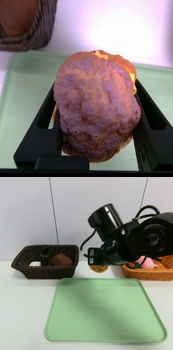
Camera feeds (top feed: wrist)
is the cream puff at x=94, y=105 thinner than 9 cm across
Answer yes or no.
Yes.
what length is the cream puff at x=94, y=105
Approximately 7.6 cm.
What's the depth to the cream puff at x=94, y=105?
Approximately 8.3 cm.
